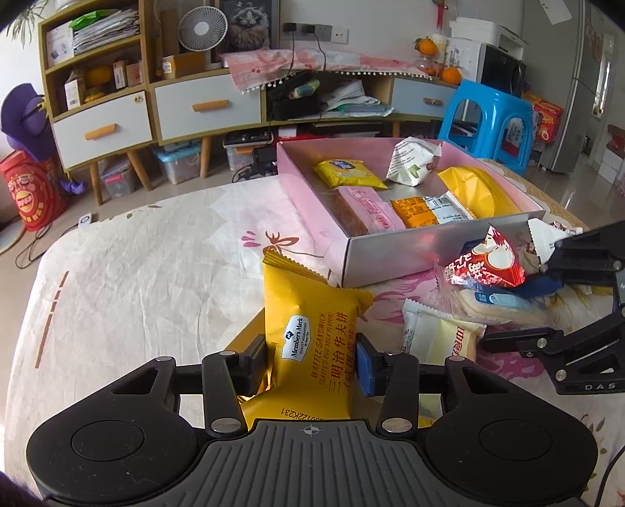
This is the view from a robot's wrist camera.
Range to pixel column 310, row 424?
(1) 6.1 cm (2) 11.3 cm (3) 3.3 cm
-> (1) 6.1 cm
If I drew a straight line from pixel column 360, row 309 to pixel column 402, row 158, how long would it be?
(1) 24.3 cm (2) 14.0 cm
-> (1) 24.3 cm
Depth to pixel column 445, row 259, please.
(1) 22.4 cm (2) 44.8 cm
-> (1) 22.4 cm
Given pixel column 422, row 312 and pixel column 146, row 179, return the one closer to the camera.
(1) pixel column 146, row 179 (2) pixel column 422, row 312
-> (2) pixel column 422, row 312
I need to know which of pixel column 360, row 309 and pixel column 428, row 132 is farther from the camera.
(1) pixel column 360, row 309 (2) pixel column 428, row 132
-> (2) pixel column 428, row 132
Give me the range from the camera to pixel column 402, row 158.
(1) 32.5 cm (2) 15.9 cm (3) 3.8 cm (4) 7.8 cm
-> (1) 32.5 cm
